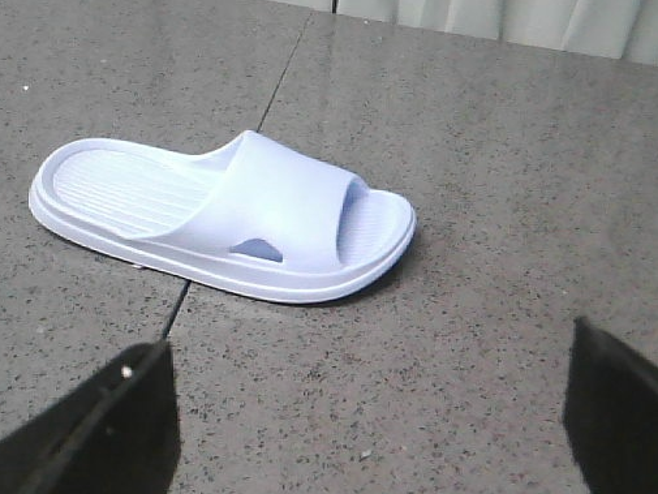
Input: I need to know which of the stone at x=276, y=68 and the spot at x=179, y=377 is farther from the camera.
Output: the stone at x=276, y=68
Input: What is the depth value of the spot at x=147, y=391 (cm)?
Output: 10.5cm
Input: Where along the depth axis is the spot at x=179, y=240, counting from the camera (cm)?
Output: 37.4cm
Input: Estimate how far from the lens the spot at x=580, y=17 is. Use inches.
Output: 26.6in
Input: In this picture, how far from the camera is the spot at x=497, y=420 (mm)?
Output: 341mm
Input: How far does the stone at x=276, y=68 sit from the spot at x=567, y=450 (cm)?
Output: 42.2cm
